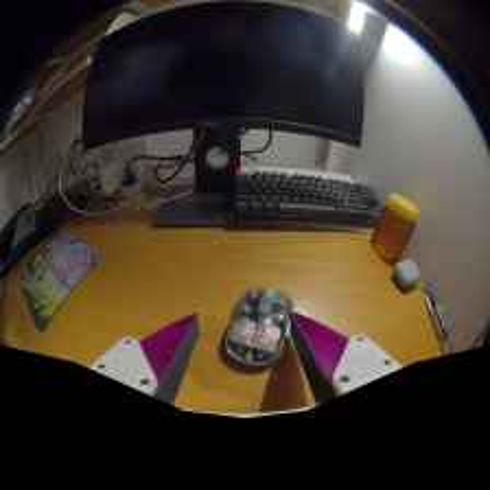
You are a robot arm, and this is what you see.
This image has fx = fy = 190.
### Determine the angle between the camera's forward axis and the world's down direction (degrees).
50

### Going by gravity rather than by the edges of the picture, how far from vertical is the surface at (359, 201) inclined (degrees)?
76

